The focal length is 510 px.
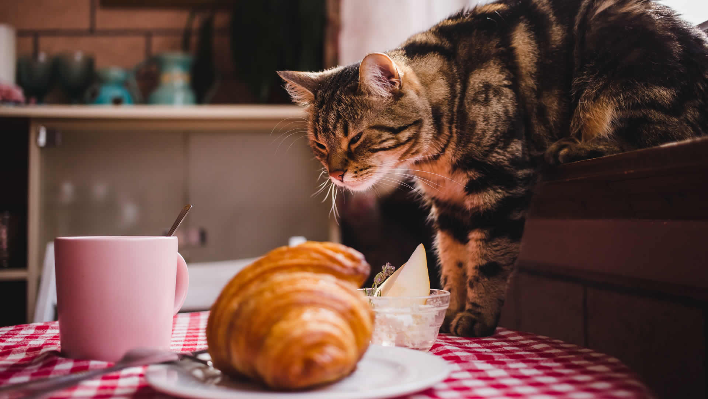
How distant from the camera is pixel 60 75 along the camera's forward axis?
2004 millimetres

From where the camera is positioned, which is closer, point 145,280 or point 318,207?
point 145,280

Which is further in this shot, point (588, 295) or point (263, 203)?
point (263, 203)

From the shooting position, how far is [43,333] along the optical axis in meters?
0.65

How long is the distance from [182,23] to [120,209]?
2.83 ft

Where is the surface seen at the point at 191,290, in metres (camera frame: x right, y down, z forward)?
(-0.38, 0.21, 1.19)

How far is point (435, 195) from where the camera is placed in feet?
3.12

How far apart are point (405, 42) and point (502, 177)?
0.42 meters

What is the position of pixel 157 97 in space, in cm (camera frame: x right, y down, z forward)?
(-77, -40, 202)

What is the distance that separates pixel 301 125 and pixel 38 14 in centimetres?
137

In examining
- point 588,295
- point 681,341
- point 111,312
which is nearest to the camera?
point 111,312

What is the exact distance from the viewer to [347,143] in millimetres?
926

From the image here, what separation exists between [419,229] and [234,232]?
2.63 feet

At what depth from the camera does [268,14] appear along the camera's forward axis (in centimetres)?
203

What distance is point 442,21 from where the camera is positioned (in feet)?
3.41

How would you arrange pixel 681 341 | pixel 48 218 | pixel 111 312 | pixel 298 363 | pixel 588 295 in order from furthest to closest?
pixel 48 218 > pixel 588 295 > pixel 681 341 > pixel 111 312 > pixel 298 363

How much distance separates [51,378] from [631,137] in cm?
79

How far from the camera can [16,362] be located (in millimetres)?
479

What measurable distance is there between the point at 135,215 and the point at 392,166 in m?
1.40

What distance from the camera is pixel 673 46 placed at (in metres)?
0.77

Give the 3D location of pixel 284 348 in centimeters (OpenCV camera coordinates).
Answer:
(-5, 10, 34)

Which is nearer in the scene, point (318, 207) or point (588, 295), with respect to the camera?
point (588, 295)

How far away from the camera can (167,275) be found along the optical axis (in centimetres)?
49
